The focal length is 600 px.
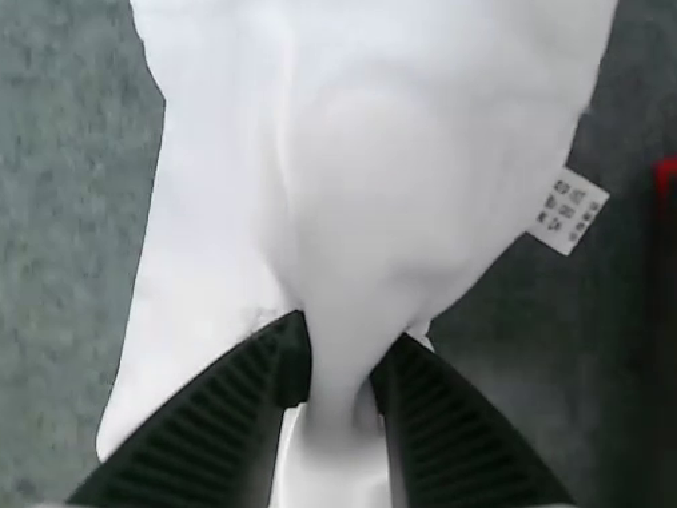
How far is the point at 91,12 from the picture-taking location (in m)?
0.20

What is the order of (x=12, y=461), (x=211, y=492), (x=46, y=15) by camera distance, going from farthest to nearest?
1. (x=12, y=461)
2. (x=46, y=15)
3. (x=211, y=492)

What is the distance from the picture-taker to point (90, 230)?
214 millimetres

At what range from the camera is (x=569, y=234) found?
0.621 feet

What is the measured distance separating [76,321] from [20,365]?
2.8 cm

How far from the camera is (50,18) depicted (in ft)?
0.67

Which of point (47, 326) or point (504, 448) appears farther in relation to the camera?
point (47, 326)

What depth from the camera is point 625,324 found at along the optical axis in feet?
0.63

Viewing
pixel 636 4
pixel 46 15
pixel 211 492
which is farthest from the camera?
pixel 46 15

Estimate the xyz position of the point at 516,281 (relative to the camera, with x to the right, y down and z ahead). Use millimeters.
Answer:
(58, 9, 195)

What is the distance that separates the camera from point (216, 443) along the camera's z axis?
0.10 m

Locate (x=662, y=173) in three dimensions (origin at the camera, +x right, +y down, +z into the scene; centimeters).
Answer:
(10.0, -2.5, 17.9)

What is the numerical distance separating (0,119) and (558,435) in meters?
0.22

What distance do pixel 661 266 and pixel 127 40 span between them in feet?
0.61

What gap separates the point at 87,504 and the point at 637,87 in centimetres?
17.9

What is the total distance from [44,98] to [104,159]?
2.9 centimetres

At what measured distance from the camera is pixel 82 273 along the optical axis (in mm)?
217

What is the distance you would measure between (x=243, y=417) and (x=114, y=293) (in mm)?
132

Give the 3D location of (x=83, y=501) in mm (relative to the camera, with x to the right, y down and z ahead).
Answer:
(-34, 33, 83)

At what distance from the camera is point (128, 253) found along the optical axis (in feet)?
0.70

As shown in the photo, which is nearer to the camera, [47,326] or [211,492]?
[211,492]

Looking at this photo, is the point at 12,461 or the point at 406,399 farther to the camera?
the point at 12,461

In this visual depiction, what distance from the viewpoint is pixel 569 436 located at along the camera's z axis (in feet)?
0.66
